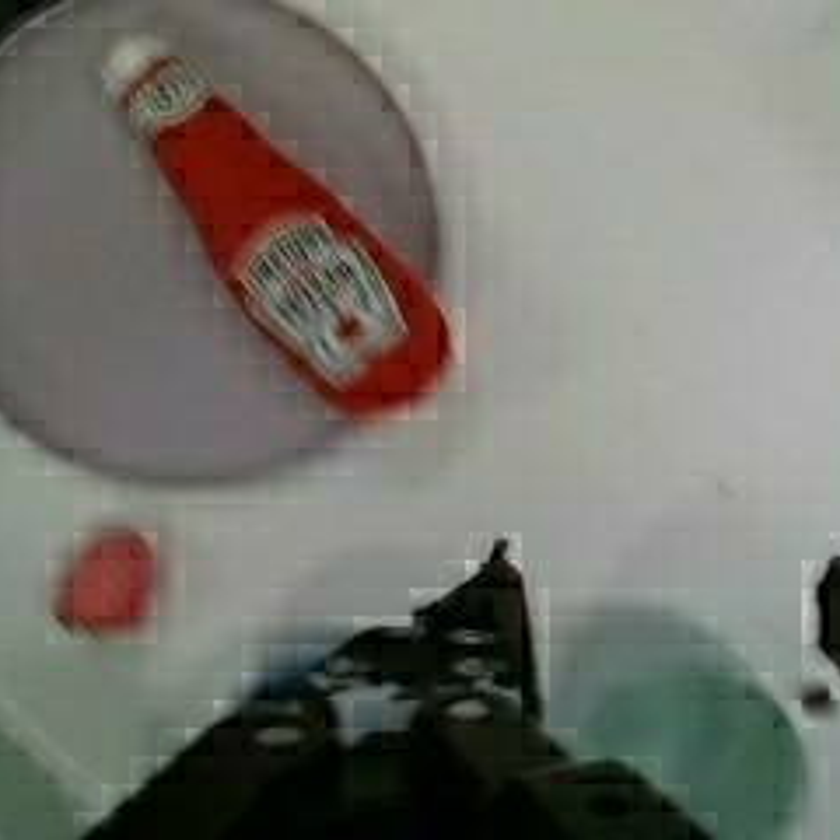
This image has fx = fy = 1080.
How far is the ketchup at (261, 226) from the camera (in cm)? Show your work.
Actual size ≈ 21.5 cm
Edge pixels: (107, 72), (426, 391)
Apparent size = sqrt((426 - 107)^2 + (391 - 72)^2) = 451 px
Distance = focal length * actual size / apparent size = 1080 * 21.5 / 451 = 51.5 cm
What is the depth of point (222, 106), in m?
0.516
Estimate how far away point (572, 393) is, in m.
0.553
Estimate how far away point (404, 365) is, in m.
0.498
